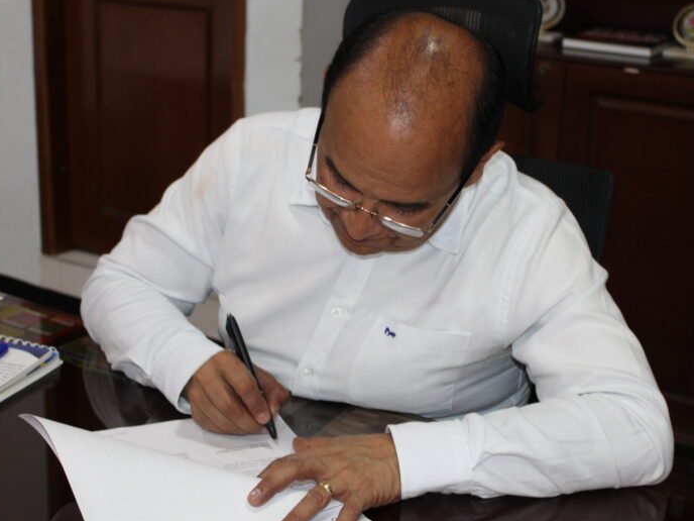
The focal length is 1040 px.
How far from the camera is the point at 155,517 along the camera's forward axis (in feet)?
3.79

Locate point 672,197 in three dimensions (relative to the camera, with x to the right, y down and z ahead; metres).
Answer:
(0.87, -0.17, 2.81)

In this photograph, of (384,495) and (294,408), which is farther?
(294,408)

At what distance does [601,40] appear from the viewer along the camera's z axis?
2912mm

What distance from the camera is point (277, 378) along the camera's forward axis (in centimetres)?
166

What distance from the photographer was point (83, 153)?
12.8 ft

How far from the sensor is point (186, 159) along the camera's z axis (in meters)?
3.67

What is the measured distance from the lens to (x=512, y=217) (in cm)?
158

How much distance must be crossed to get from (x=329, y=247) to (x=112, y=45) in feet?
7.65

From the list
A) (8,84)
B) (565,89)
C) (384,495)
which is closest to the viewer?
(384,495)

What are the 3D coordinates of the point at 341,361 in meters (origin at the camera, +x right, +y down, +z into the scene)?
(-0.01, 0.16, 1.61)

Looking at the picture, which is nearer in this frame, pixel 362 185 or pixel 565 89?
pixel 362 185

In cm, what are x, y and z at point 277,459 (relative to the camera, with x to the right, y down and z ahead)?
(-8, 24, 125)

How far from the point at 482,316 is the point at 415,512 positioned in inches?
16.0

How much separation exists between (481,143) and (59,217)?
9.33ft

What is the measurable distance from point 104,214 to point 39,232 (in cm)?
25

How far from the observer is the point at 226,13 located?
11.2 feet

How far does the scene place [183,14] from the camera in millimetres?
3507

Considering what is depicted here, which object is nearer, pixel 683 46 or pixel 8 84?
pixel 683 46

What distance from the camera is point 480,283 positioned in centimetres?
157

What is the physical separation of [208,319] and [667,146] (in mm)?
1613

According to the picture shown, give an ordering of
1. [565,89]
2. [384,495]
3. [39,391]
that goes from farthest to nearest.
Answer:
1. [565,89]
2. [39,391]
3. [384,495]

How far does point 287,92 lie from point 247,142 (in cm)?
147
